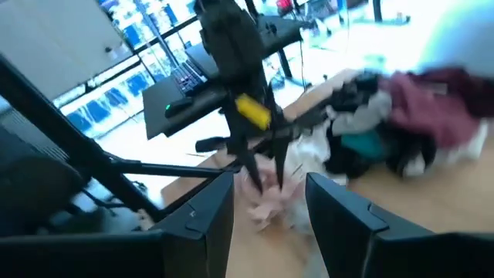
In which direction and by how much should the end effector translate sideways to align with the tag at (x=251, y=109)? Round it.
left 1 cm

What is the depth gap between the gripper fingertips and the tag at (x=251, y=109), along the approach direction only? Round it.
21 cm

